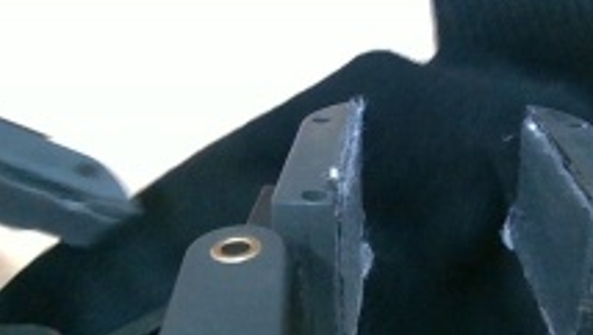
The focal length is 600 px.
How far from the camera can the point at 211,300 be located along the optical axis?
0.211 feet

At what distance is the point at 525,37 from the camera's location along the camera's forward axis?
0.438 feet

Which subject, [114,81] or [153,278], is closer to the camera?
[153,278]

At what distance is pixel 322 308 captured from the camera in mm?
78

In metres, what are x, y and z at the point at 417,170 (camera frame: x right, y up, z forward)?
(0.024, -0.001, 0.117)

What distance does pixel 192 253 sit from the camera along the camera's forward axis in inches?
2.83

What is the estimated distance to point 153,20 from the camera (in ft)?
0.609

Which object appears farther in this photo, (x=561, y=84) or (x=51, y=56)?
(x=51, y=56)

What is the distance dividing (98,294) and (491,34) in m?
0.101

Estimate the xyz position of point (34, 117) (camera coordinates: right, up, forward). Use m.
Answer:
(-0.070, 0.014, 0.175)

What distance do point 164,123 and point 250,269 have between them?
0.104 metres

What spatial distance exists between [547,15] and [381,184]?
5.6cm

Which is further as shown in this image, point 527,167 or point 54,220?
point 54,220

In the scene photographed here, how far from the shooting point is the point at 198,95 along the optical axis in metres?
0.168

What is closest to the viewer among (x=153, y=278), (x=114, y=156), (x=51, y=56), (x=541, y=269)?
(x=541, y=269)

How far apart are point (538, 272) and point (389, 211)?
33 millimetres

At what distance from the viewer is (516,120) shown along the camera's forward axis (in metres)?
0.116

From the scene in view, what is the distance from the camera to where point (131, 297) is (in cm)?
11.7

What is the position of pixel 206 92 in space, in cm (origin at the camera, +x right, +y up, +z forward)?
(-2.4, 2.1, 16.8)

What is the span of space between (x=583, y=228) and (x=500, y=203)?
1.34 inches

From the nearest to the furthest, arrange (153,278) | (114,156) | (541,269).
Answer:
(541,269) → (153,278) → (114,156)

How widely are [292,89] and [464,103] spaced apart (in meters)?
0.055

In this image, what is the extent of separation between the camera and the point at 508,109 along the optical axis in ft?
0.392
